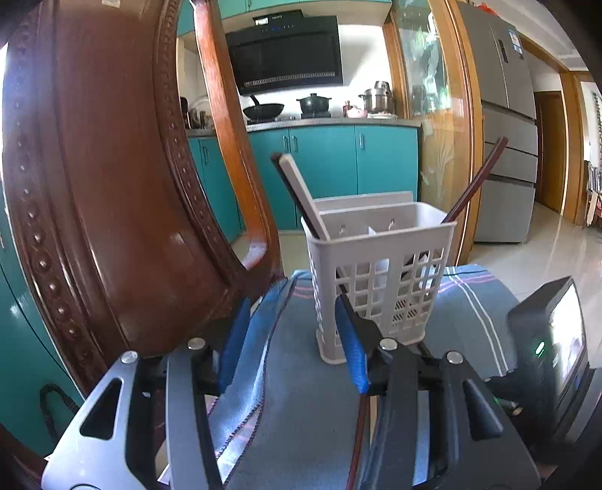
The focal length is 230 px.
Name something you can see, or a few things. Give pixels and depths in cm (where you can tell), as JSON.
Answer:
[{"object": "fridge", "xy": [508, 152]}, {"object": "white slotted utensil holder", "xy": [380, 271], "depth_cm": 19.4}, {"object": "pale stick", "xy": [304, 196], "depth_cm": 15.5}, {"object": "dark chopstick", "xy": [478, 176], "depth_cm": 15.2}]

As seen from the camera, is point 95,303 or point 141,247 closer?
point 95,303

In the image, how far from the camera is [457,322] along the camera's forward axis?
0.244 m

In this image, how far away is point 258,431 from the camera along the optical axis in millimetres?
165

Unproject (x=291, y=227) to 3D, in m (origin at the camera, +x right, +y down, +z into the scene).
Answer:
(0.005, -0.116, 1.645)

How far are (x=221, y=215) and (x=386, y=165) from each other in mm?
1098

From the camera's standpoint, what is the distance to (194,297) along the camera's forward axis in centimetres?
19.3

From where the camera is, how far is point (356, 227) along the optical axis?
24.7 centimetres

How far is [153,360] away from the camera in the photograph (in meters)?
0.067

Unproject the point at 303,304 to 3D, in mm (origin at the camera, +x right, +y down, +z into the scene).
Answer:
(20, 90, 338)

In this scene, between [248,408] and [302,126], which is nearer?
[248,408]

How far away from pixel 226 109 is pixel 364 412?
0.377 metres

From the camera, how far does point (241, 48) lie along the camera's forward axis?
1301 millimetres

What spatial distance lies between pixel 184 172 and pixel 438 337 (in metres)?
0.344

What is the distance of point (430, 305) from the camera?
22.2cm

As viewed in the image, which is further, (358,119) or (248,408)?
(358,119)

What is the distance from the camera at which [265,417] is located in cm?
18.0

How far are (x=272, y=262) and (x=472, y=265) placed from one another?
380mm
